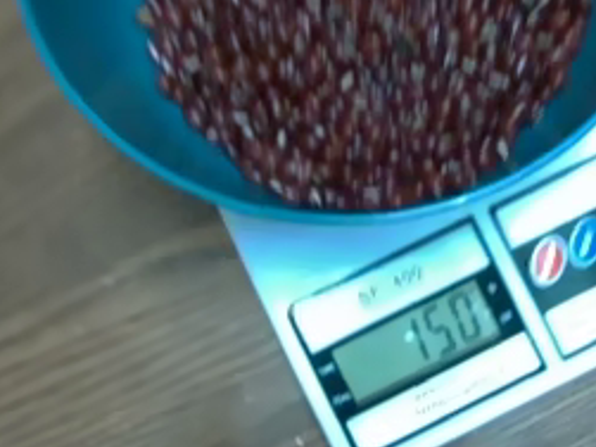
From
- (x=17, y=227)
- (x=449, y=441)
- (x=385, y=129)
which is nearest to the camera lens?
(x=385, y=129)

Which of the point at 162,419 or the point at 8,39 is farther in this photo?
the point at 8,39

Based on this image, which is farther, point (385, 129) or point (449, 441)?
point (449, 441)

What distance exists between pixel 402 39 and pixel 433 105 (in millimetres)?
24

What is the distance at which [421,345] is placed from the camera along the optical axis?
248 mm

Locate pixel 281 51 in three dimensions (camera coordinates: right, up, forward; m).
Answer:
(-0.004, 0.051, 0.233)

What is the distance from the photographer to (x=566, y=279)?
9.63 inches

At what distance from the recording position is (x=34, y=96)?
0.300m

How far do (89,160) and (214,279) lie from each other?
6.5 cm

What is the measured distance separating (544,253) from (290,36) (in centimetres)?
10.6

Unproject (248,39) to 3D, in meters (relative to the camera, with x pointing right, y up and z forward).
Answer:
(-0.014, 0.055, 0.235)

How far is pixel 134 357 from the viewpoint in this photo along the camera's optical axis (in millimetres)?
276

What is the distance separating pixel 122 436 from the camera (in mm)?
271

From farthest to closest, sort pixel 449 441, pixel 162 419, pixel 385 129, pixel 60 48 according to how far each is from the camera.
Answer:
1. pixel 162 419
2. pixel 449 441
3. pixel 385 129
4. pixel 60 48

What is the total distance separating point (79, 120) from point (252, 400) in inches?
4.78

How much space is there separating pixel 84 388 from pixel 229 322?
0.055 m

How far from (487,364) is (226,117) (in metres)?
0.113

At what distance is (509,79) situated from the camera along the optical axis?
0.720ft

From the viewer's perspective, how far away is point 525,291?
0.246 metres

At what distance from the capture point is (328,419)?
24.8 cm

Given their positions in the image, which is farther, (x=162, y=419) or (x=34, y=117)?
(x=34, y=117)

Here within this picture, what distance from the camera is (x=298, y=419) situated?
26.4 cm

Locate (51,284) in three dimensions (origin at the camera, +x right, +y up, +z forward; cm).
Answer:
(-8.7, -2.2, 28.5)
